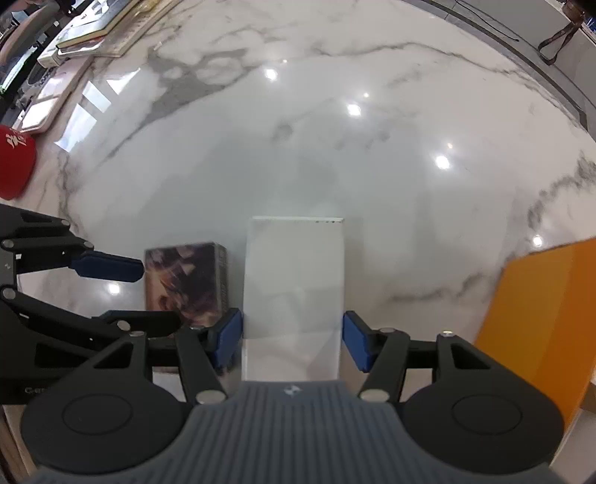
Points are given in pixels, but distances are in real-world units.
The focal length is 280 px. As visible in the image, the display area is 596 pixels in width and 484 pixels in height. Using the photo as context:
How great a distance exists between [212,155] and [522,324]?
25.1 centimetres

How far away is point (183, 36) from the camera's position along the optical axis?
0.242 metres

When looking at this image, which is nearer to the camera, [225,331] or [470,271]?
[225,331]

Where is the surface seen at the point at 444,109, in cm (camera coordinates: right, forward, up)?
(13.4, 19.8, 12.6)

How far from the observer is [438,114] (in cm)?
19.7

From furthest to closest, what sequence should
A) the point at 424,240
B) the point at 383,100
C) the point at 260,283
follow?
the point at 383,100
the point at 424,240
the point at 260,283

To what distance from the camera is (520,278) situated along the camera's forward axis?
14.5 centimetres

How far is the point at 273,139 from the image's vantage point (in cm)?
20.5

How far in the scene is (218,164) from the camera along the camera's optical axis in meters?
0.206

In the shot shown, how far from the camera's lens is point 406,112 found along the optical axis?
0.200m

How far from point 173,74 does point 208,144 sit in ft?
0.375

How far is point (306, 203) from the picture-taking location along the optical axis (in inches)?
7.66

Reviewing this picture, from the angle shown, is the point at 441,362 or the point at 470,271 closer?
the point at 441,362

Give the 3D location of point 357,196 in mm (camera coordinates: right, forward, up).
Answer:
(45, 192, 39)

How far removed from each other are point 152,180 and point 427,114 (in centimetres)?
24.1

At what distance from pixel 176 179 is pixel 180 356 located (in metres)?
0.171

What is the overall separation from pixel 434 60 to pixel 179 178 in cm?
27.3

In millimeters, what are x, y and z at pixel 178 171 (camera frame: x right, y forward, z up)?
(-93, 209, 65)

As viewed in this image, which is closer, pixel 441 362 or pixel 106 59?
pixel 441 362

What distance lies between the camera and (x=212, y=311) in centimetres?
16.4

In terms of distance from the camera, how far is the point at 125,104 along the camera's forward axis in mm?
231

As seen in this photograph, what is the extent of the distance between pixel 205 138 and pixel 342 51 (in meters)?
0.157

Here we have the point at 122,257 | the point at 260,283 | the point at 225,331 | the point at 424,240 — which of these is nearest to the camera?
the point at 225,331
